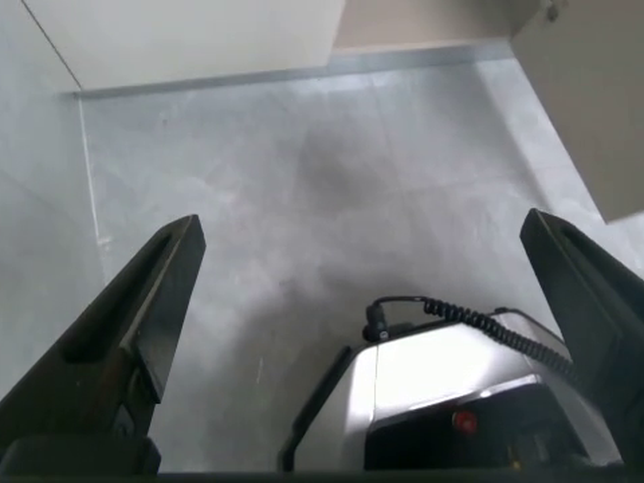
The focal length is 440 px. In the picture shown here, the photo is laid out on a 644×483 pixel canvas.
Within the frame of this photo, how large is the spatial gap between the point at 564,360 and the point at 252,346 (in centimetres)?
48.2

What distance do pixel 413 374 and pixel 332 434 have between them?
125 mm

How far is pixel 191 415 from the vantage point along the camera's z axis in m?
0.72

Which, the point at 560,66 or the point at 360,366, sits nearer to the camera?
the point at 360,366

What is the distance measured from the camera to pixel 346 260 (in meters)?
0.81

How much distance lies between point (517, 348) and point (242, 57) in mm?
592

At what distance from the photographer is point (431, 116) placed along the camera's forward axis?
0.91 m

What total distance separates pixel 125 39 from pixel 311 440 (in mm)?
583

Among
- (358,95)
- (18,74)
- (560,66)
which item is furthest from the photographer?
(358,95)

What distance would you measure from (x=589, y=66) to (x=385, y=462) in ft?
2.25

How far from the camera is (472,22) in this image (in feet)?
2.58

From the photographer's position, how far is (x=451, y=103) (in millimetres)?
928

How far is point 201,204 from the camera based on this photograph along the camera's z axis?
78.4 cm

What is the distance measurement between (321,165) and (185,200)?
0.26 metres

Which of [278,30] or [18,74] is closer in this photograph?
[18,74]

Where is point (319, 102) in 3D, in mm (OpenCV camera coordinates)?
(-6, -277, 872)

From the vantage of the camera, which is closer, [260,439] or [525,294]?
[260,439]

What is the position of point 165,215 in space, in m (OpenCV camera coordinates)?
(-0.275, -0.045, 0.765)

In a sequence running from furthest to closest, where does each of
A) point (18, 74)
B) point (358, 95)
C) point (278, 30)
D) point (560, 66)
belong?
point (358, 95)
point (560, 66)
point (278, 30)
point (18, 74)

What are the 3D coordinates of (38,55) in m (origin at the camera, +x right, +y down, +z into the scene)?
(-0.381, -0.249, 0.586)

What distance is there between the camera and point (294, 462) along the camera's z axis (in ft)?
1.72

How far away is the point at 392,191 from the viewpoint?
0.86m

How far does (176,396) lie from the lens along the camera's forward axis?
2.351ft
